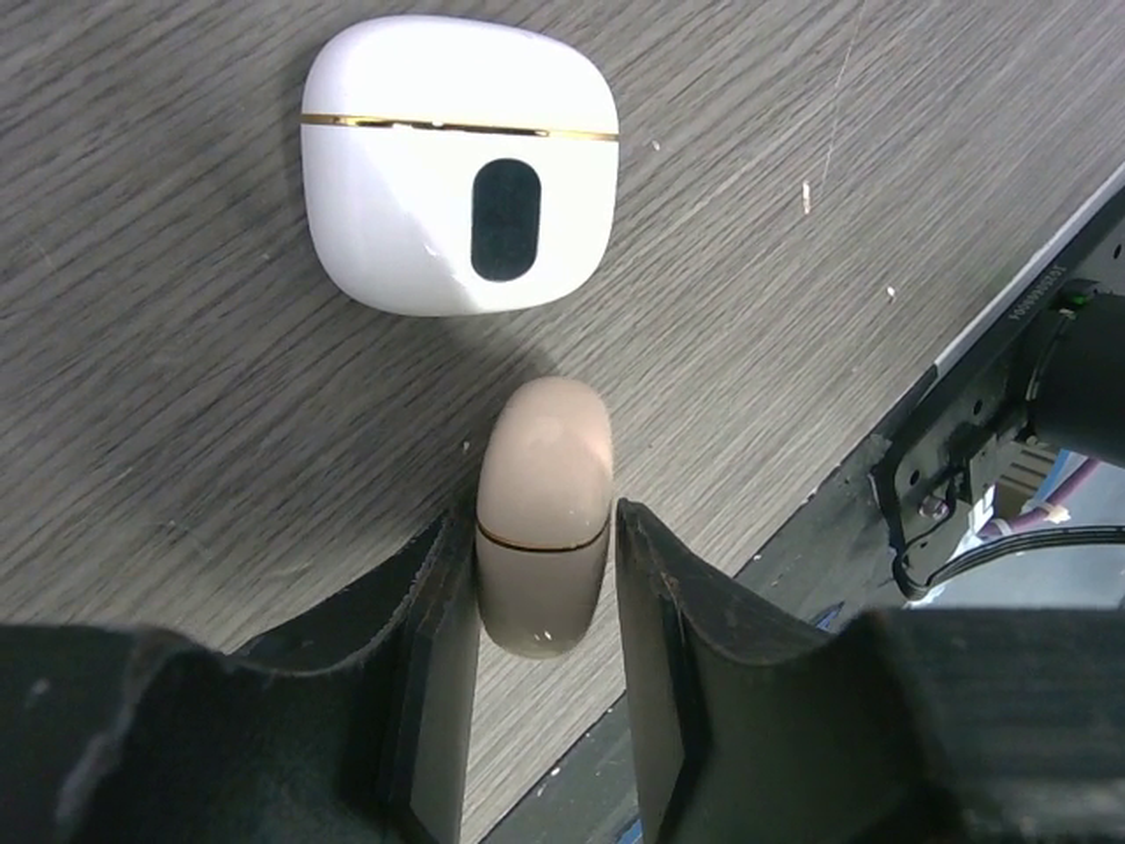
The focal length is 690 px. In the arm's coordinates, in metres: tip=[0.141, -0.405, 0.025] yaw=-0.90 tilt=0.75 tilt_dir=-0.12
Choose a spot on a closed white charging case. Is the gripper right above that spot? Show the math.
Closed white charging case: pixel (459, 166)
Spot straight below the gripper: (519, 488)
Gap right in the image ≈ -0.024 m
Gap up in the image ≈ 0.070 m
Image right, in the arm's axes = (cos(yaw), sin(yaw)) = (cos(-0.90), sin(-0.90)) = (0.622, -0.783)
Image up, in the arm's axes = (-sin(yaw), cos(yaw)) = (0.783, 0.622)
Move = gap right × image right + gap up × image up = -0.024 × (0.622, -0.783) + 0.070 × (0.783, 0.622) = (0.040, 0.062) m
Goal = tip + move = (0.141, -0.405) + (0.040, 0.062) = (0.181, -0.343) m
Length of the move = √(0.040² + 0.062²) = 0.074 m
Lined up (within 0.02 m)? 0.074 ≥ 0.02, so no
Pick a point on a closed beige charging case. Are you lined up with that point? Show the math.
Closed beige charging case: pixel (544, 528)
Spot straight below the gripper: (519, 488)
Gap right in the image ≈ -0.020 m, after correcting for the viewing angle (in raw pixels, the point is right of the landing spot)
Gap up in the image ≈ 0.016 m, after correcting for the viewing angle (in raw pixels, the point is below the landing spot)
Image right, in the arm's axes = (cos(yaw), sin(yaw)) = (cos(-0.90), sin(-0.90)) = (0.622, -0.783)
Image up, in the arm's axes = (-sin(yaw), cos(yaw)) = (0.783, 0.622)
Move = gap right × image right + gap up × image up = -0.020 × (0.622, -0.783) + 0.016 × (0.783, 0.622) = (0.000, 0.026) m
Goal = tip + move = (0.141, -0.405) + (0.000, 0.026) = (0.141, -0.379) m
Length of the move = √(0.000² + 0.026²) = 0.026 m
Lined up (within 0.02 m)? 0.026 ≥ 0.02, so no
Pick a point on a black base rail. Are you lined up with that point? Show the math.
Black base rail: pixel (1020, 334)
Spot straight below the gripper: (519, 488)
Gap right in the image ≈ 0.212 m
Gap up in the image ≈ 0.011 m
Image right, in the arm's axes = (cos(yaw), sin(yaw)) = (cos(-0.90), sin(-0.90)) = (0.622, -0.783)
Image up, in the arm's axes = (-sin(yaw), cos(yaw)) = (0.783, 0.622)
Move = gap right × image right + gap up × image up = 0.212 × (0.622, -0.783) + 0.011 × (0.783, 0.622) = (0.140, -0.159) m
Goal = tip + move = (0.141, -0.405) + (0.140, -0.159) = (0.281, -0.564) m
Length of the move = √(0.140² + (-0.159)²) = 0.212 m
Lined up (within 0.02 m)? 0.212 ≥ 0.02, so no
